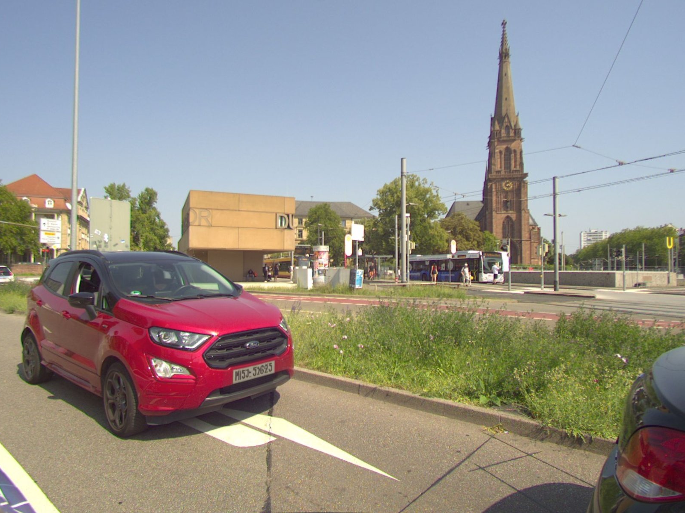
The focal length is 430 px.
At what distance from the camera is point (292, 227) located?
3839 centimetres

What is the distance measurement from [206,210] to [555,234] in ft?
85.3

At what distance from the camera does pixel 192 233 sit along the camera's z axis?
1362 inches

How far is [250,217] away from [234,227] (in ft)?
5.34

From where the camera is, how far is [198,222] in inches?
1372

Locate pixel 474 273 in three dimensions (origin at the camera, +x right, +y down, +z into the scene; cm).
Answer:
(1183, 151, 3914)

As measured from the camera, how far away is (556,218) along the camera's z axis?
90.8ft

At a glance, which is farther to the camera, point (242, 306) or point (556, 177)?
point (556, 177)

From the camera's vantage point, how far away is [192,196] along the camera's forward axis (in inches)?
1365

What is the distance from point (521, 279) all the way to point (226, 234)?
102 feet

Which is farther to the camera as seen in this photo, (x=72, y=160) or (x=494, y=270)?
(x=494, y=270)

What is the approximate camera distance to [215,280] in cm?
503

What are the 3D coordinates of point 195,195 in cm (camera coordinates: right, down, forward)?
(-1218, -494, 3478)

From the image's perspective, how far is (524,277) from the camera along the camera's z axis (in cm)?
4609

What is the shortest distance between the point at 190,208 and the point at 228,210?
3.11 metres

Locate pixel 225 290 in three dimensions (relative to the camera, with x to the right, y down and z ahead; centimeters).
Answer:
(-140, 39, 504)

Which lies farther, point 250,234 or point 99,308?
point 250,234

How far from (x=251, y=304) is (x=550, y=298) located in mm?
22522

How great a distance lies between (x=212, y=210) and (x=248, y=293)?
32474 mm

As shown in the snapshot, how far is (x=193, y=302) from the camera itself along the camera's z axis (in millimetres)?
3930

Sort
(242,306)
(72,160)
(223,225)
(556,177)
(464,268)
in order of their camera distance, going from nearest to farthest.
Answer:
(242,306)
(72,160)
(556,177)
(464,268)
(223,225)

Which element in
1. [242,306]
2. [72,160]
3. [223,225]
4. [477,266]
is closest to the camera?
[242,306]

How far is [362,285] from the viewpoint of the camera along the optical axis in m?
20.9
